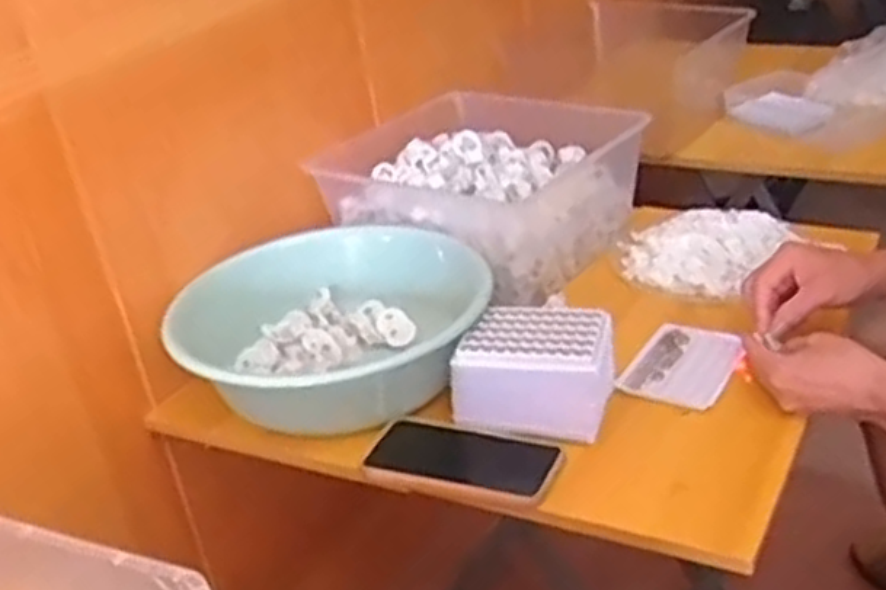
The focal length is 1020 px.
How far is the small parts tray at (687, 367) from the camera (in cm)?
96.6
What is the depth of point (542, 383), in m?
0.868
